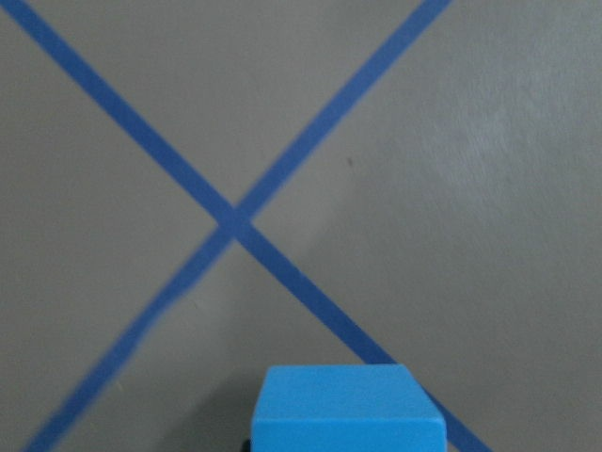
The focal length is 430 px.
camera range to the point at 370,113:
20.3 cm
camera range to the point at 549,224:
20.0 cm
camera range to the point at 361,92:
20.4 cm
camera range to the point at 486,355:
19.7 cm
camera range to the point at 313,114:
20.3 cm
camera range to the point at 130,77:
20.5 cm
